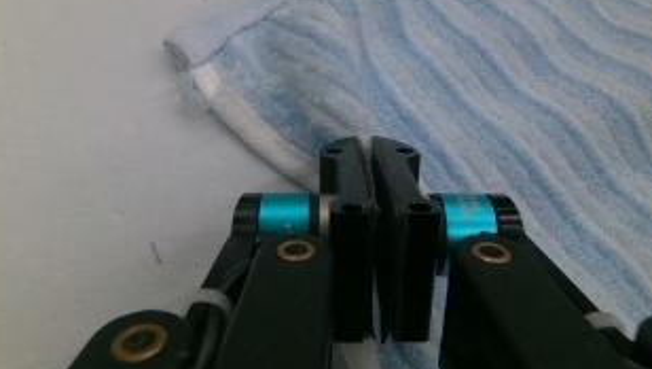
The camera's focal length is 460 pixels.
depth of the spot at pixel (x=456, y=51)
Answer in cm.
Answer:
14.6
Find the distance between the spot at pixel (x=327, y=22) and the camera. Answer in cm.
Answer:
14.1
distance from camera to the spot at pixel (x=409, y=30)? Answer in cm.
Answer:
14.8
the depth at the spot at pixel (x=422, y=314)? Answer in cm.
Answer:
8.0
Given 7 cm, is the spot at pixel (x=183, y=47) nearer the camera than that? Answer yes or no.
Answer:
No.
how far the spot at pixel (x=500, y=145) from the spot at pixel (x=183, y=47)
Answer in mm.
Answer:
96
